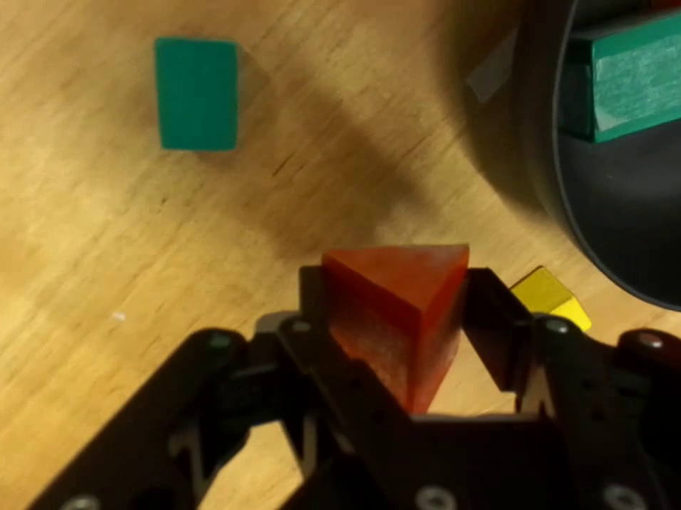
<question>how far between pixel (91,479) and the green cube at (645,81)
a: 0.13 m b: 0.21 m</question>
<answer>b: 0.21 m</answer>
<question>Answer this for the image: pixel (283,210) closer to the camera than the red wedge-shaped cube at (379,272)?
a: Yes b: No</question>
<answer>b: No</answer>
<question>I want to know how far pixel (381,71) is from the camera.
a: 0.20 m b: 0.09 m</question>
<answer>a: 0.20 m</answer>
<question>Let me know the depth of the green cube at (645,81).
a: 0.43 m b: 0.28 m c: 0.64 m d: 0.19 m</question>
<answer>d: 0.19 m</answer>
